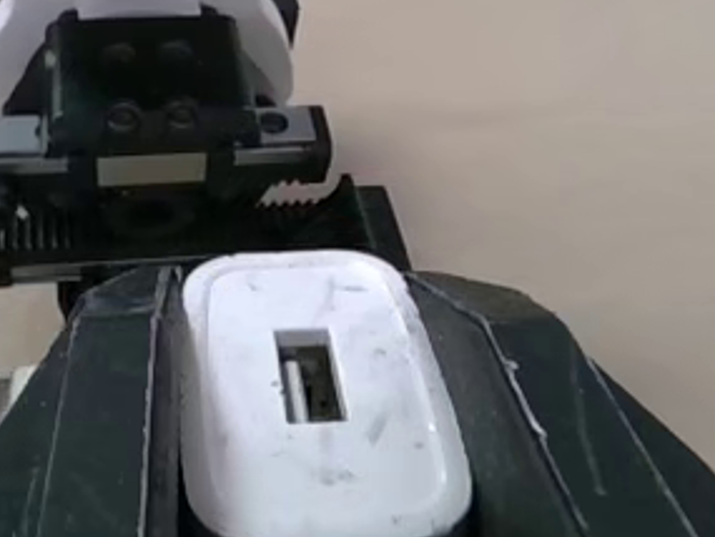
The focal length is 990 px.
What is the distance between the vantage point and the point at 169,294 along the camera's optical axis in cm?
8.6

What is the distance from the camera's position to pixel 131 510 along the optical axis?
6.0 centimetres

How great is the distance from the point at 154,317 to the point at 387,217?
0.105 meters

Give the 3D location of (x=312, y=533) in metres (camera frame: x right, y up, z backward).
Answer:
(-0.003, -0.019, -0.073)

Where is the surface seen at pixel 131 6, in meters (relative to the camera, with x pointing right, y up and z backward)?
(-0.043, 0.050, -0.183)

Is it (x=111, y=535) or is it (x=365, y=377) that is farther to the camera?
(x=365, y=377)

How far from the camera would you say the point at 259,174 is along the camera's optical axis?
0.176 m

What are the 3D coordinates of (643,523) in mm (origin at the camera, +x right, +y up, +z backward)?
(17, -16, -65)

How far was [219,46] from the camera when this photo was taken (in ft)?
0.611

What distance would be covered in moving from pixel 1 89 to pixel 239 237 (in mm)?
56

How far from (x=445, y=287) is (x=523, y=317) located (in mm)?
11

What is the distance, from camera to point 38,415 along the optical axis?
6.7 centimetres

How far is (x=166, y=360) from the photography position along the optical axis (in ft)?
0.245

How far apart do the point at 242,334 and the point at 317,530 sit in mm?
20

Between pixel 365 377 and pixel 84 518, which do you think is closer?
pixel 84 518

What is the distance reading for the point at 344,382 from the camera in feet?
0.274

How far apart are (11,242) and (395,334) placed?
103mm

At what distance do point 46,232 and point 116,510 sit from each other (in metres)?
0.119

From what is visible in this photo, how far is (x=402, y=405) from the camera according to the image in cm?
8.2

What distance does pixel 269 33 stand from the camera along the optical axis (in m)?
0.207
